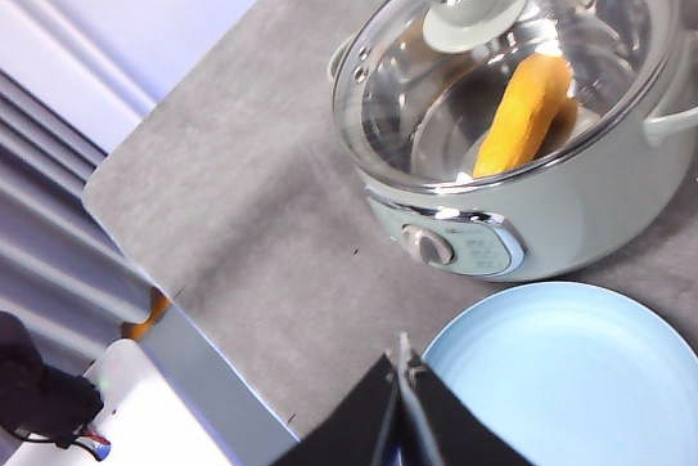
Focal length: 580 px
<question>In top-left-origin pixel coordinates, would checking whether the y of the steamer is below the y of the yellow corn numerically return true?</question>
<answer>no</answer>
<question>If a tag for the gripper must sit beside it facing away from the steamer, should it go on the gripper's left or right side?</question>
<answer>left</answer>
